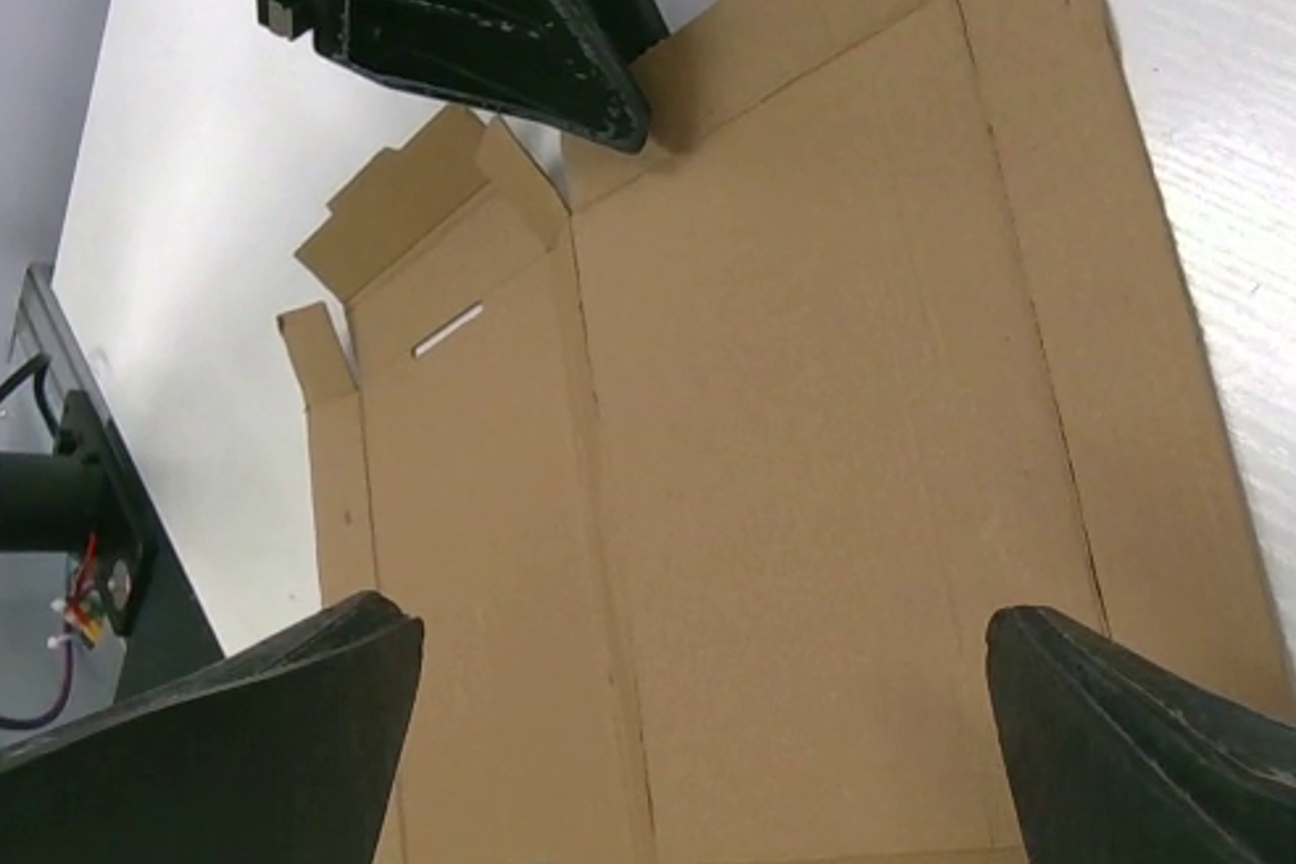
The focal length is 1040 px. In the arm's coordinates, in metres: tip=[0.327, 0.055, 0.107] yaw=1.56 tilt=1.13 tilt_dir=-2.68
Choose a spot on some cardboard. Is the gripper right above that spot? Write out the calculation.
Cardboard: pixel (841, 383)
Spot straight below the gripper: (1024, 602)
Offset right in the picture ~ -0.049 m
Offset up in the picture ~ 0.052 m
Picture right, in the arm's axes = (cos(yaw), sin(yaw)) = (cos(1.56), sin(1.56)) = (0.011, 1.000)
Picture up, in the arm's axes = (-sin(yaw), cos(yaw)) = (-1.000, 0.011)
Move = offset right * picture right + offset up * picture up = -0.049 * (0.011, 1.000) + 0.052 * (-1.000, 0.011) = (-0.053, -0.048) m
Goal = tip + move = (0.327, 0.055) + (-0.053, -0.048) = (0.274, 0.007) m
Distance to move = sqrt((-0.053)**2 + (-0.048)**2) = 0.072 m
Lined up (within 0.02 m)? 0.072 >= 0.02, so no
